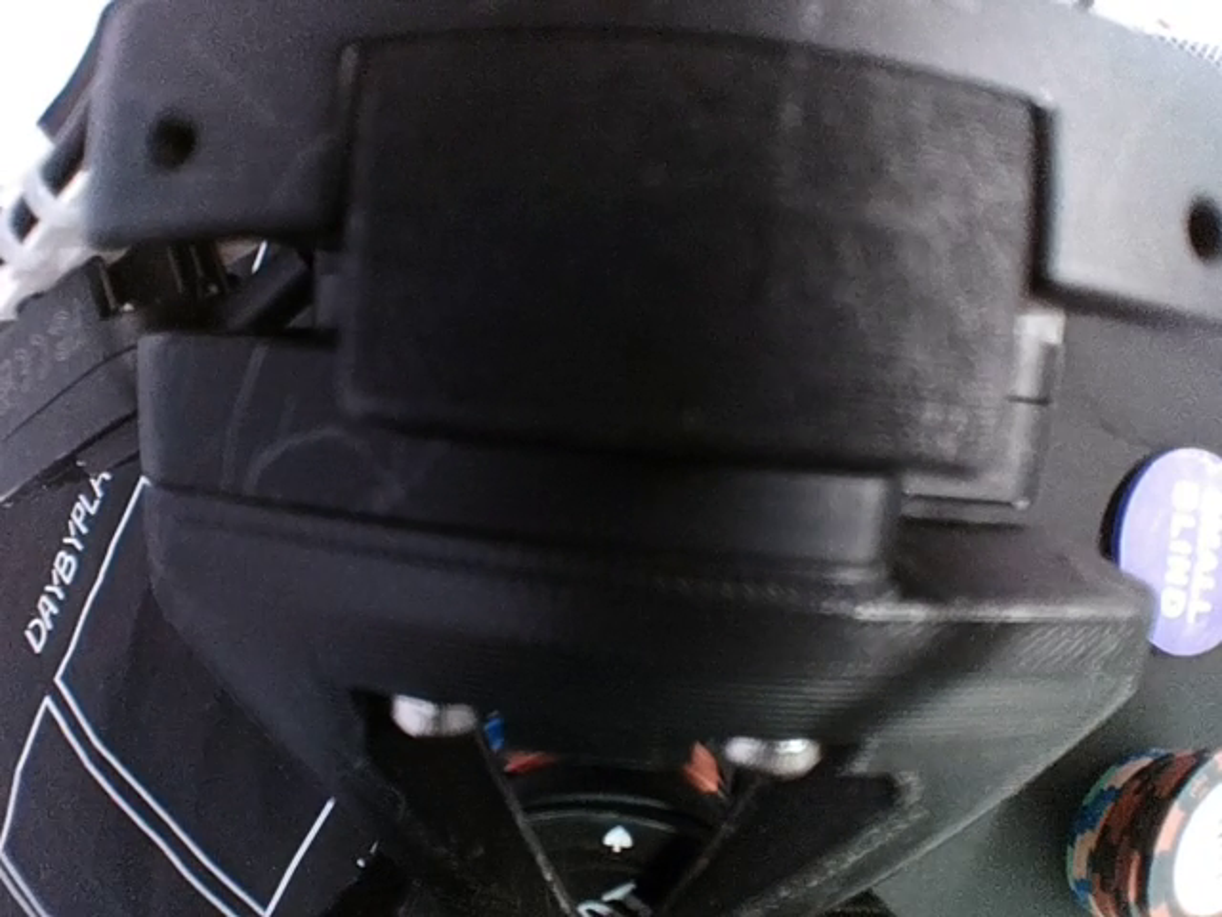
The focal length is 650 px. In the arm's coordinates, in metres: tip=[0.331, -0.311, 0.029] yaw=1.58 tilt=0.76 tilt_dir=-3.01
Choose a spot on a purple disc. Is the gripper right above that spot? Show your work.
Purple disc: at (1169, 520)
Going straight down, the gripper lands at: (607, 779)
Offset right in the image ~ 0.123 m
Offset up in the image ~ 0.037 m
Image right, in the arm's axes = (cos(yaw), sin(yaw)) = (cos(1.58), sin(1.58)) = (-0.009, 1.000)
Image up, in the arm's axes = (-sin(yaw), cos(yaw)) = (-1.000, -0.009)
Move = offset right * image right + offset up * image up = 0.123 * (-0.009, 1.000) + 0.037 * (-1.000, -0.009) = (-0.038, 0.123) m
New position = tip + move = (0.331, -0.311) + (-0.038, 0.123) = (0.293, -0.188) m
Distance to move = sqrt((-0.038)**2 + 0.123**2) = 0.129 m
Lined up (within 0.02 m)? 0.129 >= 0.02, so no
